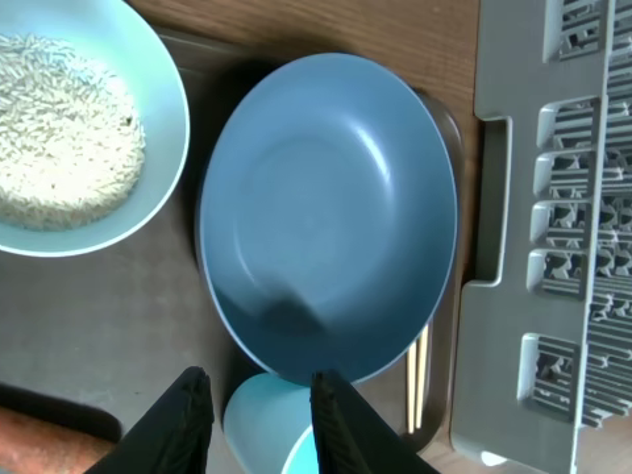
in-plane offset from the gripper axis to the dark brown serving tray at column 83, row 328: left by 9.4 centimetres, then down by 7.4 centimetres
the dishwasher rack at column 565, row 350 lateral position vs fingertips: right by 24.2 centimetres
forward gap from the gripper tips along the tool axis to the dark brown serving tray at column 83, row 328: 11.5 centimetres
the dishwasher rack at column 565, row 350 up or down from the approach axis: down
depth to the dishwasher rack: 33.2 centimetres
